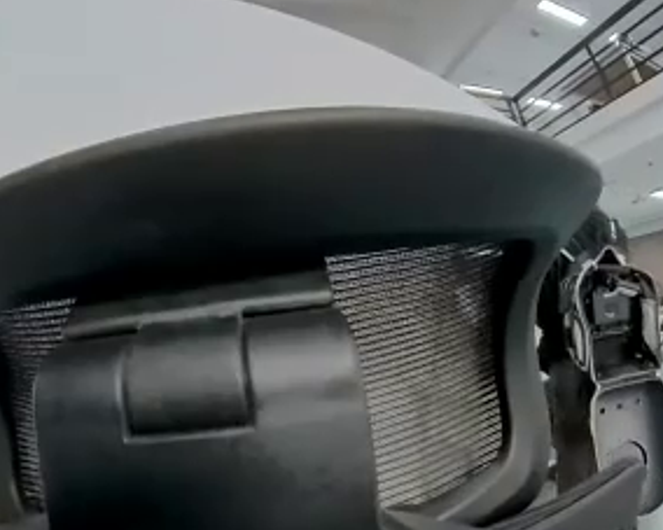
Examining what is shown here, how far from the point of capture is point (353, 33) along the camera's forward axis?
5.154m

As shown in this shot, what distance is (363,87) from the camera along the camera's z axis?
1.926m

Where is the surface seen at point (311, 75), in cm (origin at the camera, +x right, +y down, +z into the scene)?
(-7.0, -100.0, 184.2)

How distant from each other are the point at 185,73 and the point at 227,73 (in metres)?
0.209

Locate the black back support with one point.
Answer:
[213,456]

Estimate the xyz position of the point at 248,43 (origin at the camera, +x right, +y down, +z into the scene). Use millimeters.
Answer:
(-384, -1212, 1792)

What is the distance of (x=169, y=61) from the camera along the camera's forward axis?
1621 mm

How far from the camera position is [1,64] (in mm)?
1370

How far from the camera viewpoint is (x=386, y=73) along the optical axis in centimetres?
201.5

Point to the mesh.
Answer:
(423, 367)

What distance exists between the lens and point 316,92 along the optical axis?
181.9 centimetres

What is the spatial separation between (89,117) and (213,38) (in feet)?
2.571

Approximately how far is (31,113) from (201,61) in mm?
902

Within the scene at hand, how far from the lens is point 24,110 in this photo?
134.3 cm

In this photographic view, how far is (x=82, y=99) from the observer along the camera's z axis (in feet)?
4.722
